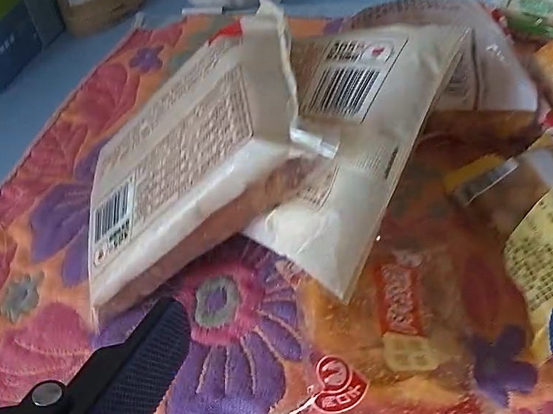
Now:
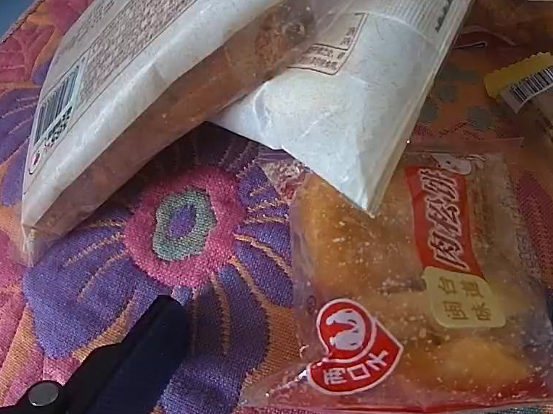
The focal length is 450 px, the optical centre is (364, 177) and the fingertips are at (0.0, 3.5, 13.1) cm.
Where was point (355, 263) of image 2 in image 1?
[340, 331]
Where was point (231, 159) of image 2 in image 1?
[250, 253]
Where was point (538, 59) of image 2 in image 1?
[485, 161]
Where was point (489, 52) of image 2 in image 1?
[450, 151]
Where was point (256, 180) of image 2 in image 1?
[270, 270]
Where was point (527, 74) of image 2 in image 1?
[476, 174]
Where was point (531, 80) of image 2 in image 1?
[478, 179]
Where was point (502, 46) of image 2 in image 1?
[461, 144]
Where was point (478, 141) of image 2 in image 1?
[436, 230]
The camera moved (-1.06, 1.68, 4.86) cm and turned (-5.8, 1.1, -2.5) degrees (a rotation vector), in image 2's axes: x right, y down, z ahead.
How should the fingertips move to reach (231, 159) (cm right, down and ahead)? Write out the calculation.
Match in image 1: (250, 253)
Lens distortion: small
Corrected for the turn = (250, 253) rotated by (5.8, -1.1, 2.5) degrees = (240, 202)
Parallax in y = 202 - 159 = 43 px
Pixels from centre = 202 - 177 = 25 px
Depth = (focal length · move down - pixels from centre · move ahead) / parallax = (450 · 1.68 - 25 · 4.86) / 43 = (756 - 121.5) / 43 = 634.5 / 43 = 14.8 cm
Right of the camera ≈ -4.5 cm
Down from the camera ≈ -0.6 cm
From the fingertips = (right, down, depth) - fingertips = (-4.5, -0.6, 14.8) - (0.0, 3.5, 13.1) = (-4.5, -4.1, 1.7) cm
Between the fingers? no
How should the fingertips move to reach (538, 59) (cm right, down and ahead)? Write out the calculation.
Match in image 1: (485, 161)
Lens distortion: too large to triangulate
Estimated depth ≈ 14.8 cm
Right of the camera ≈ 6.2 cm
Down from the camera ≈ -4.2 cm
From the fingertips = (right, down, depth) - fingertips = (6.2, -4.2, 14.8) - (0.0, 3.5, 13.1) = (6.2, -7.7, 1.7) cm
Between the fingers? no
